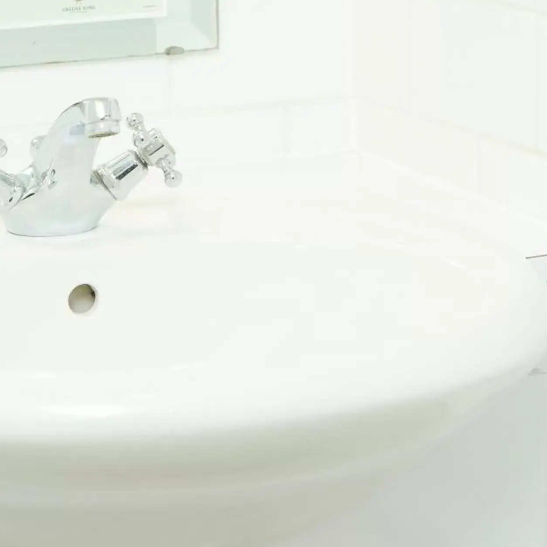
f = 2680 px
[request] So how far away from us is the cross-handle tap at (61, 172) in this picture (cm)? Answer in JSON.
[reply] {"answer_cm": 189.5}
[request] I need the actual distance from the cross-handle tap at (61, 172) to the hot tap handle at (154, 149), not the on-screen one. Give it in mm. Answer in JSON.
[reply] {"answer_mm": 68}
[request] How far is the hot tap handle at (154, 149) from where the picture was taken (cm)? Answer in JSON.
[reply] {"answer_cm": 189.9}
